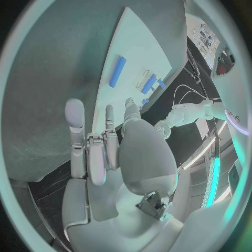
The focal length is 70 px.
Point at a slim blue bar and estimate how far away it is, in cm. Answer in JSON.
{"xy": [117, 71], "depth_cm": 10.9}
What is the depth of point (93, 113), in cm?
18.9
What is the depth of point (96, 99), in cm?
15.4
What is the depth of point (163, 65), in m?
0.216
